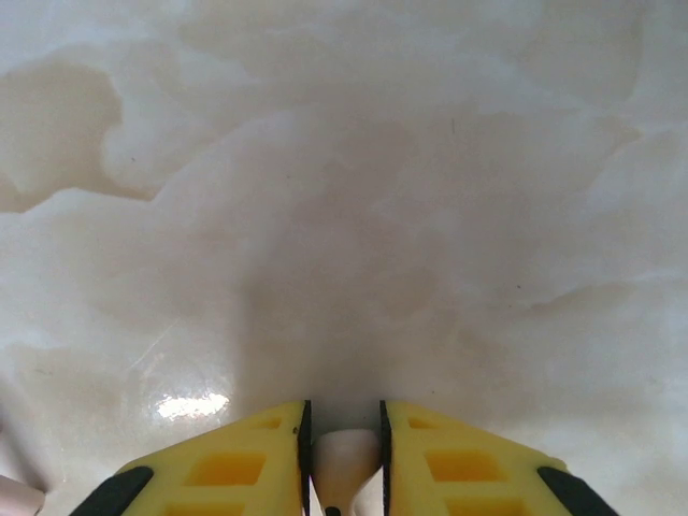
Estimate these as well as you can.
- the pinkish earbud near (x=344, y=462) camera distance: 88 mm
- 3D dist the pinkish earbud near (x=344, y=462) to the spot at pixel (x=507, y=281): 50 mm
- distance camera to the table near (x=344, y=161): 81 mm
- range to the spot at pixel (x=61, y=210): 84 mm
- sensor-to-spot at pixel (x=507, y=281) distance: 86 mm
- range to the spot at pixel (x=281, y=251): 85 mm
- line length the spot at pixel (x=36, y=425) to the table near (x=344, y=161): 90 mm
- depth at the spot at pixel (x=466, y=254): 85 mm
